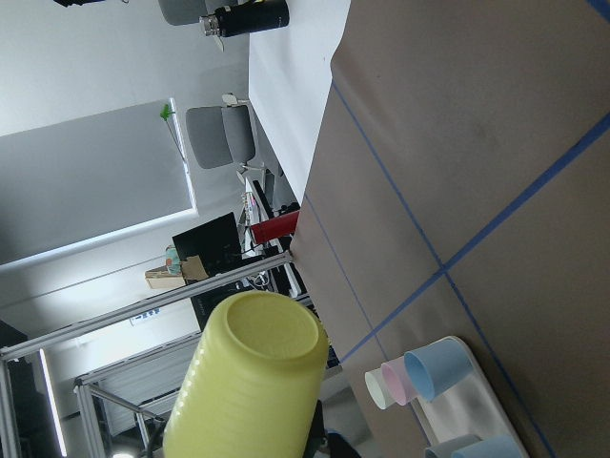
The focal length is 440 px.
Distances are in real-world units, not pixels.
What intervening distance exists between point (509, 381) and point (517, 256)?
20.1 cm

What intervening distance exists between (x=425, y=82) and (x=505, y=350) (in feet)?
1.211

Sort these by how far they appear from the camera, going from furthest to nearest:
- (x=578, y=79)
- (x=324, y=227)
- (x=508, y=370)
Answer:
(x=324, y=227) → (x=508, y=370) → (x=578, y=79)

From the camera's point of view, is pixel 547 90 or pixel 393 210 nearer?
pixel 547 90

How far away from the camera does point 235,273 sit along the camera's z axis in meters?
1.433

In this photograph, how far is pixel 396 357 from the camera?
3.120 ft

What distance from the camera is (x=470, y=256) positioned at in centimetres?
59.6

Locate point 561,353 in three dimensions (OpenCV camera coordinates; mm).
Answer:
(288, 142, 496)

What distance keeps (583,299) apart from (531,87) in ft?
0.713

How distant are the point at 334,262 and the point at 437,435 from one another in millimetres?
451

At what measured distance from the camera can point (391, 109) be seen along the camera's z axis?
2.168 ft

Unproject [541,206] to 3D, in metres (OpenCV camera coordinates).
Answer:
(0.244, -0.022, 0.457)

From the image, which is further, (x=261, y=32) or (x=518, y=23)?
(x=261, y=32)

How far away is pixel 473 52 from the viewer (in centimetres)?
47.8

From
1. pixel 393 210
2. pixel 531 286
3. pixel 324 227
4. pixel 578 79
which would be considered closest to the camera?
pixel 578 79

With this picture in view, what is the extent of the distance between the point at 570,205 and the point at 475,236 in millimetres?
155

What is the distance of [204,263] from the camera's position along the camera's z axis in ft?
7.497

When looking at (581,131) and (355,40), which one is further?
(355,40)

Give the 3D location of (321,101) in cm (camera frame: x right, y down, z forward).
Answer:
(4.0, -32.4, 113.4)

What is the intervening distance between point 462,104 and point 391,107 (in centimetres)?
15.6

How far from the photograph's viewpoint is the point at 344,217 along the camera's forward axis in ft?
3.152

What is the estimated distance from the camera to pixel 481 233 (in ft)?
1.831

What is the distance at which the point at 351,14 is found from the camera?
0.678m
